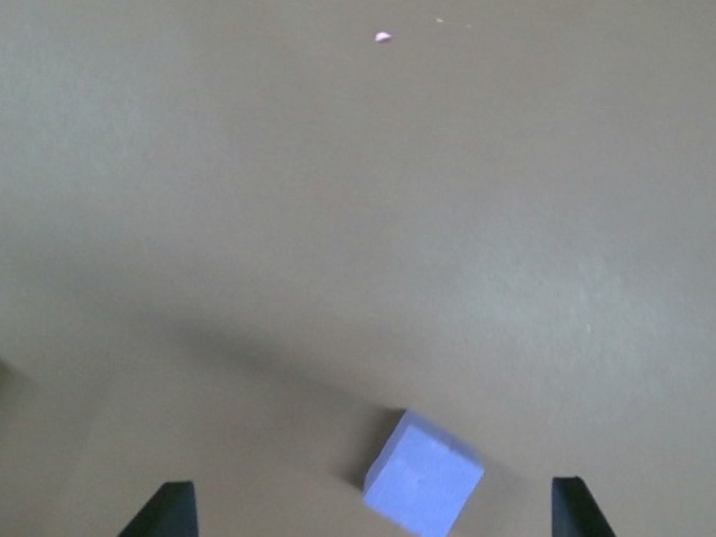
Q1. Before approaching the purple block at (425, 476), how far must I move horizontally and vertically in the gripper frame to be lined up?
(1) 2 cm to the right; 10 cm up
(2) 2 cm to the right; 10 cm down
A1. 2

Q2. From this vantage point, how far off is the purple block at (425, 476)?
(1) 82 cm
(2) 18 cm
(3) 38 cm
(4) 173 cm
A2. 3

